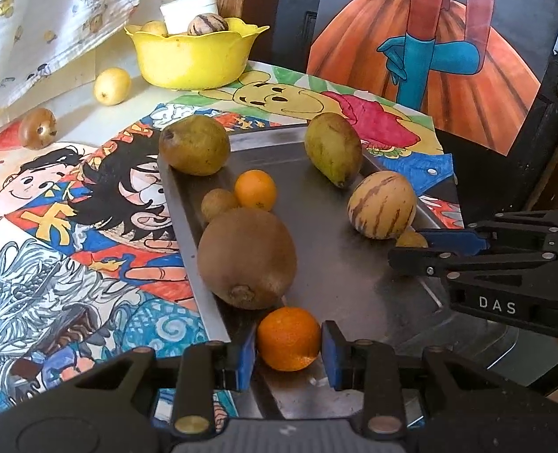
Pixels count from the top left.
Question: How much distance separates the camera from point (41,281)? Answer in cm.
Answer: Its depth is about 17.3 centimeters.

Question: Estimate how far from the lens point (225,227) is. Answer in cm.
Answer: Roughly 17.3 centimeters from the viewpoint.

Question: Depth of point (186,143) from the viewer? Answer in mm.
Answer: Looks like 250 millimeters.

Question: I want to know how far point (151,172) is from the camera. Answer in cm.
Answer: That's 28.4 centimeters.

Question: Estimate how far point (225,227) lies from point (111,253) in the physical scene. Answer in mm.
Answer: Roughly 94 millimeters.

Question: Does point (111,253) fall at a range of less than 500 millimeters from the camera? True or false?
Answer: True

